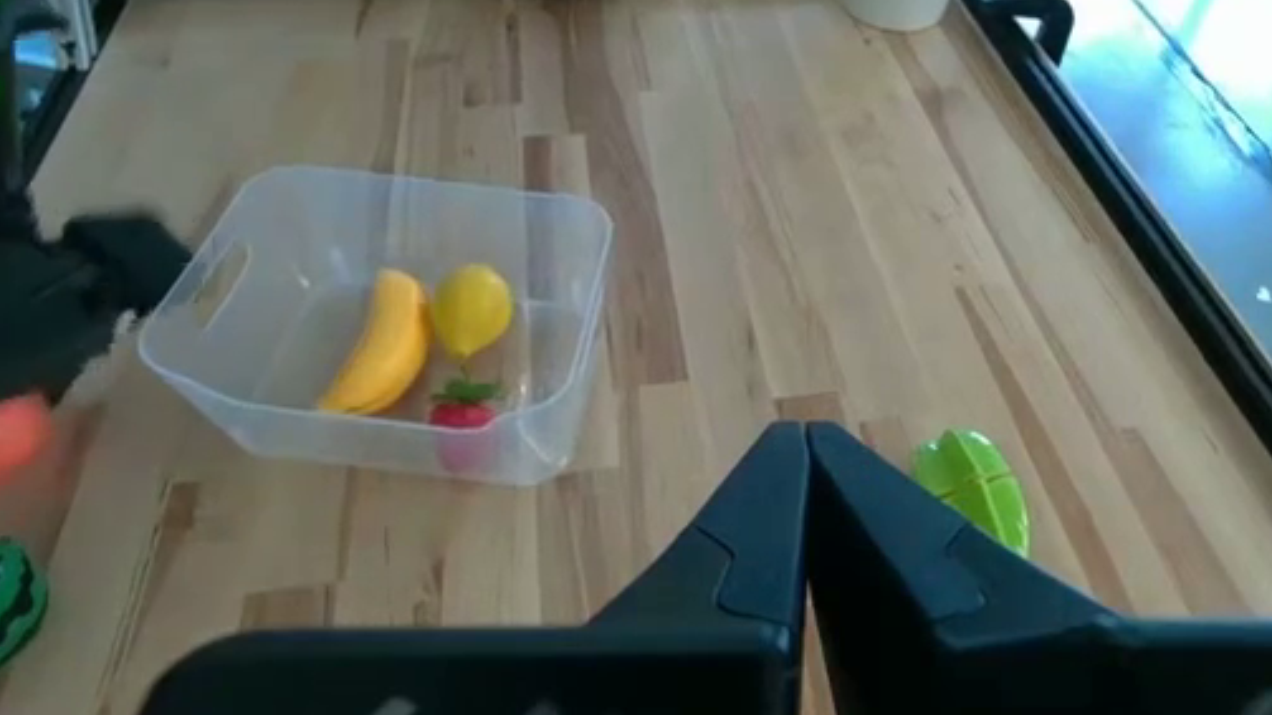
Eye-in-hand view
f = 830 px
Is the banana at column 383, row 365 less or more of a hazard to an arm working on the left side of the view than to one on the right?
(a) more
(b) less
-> (a) more
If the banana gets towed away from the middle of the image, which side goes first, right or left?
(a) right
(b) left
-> (b) left
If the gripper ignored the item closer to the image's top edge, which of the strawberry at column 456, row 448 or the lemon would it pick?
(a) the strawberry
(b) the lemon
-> (a) the strawberry
